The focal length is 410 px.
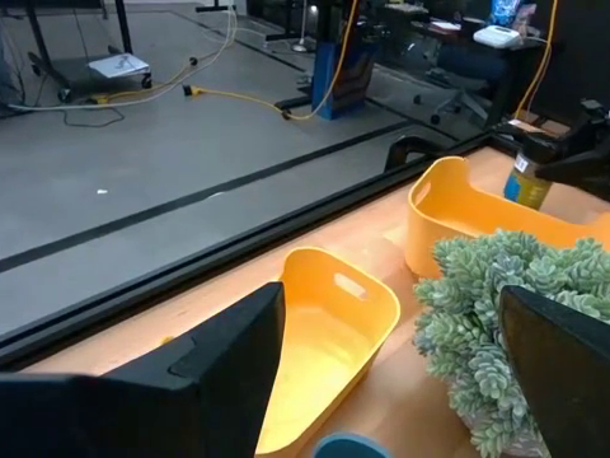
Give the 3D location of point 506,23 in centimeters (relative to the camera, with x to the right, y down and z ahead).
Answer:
(103.9, -106.1, 202.8)

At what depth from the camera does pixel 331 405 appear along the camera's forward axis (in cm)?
24.0

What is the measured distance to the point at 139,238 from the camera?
1.722 m

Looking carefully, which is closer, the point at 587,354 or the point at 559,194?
the point at 587,354

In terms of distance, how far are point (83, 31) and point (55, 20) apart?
24.2 centimetres

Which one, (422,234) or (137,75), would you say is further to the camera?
(137,75)

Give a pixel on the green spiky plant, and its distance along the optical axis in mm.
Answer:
[472, 305], 233 mm

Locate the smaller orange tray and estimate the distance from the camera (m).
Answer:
(331,323), 0.343 m

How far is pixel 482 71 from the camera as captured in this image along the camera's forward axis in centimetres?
282.7

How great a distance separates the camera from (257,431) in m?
0.087

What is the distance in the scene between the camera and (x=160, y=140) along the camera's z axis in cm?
242.2

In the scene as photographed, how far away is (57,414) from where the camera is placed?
38 millimetres

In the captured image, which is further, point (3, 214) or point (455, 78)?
point (455, 78)

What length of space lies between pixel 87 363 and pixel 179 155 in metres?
2.107

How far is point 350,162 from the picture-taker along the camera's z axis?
239.8cm

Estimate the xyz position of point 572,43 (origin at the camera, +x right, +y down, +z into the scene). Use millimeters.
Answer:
(1427, -990, 2058)

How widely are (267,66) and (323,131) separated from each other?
135.8 cm

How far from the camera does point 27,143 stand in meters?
2.264

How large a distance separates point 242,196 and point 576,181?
5.679 feet
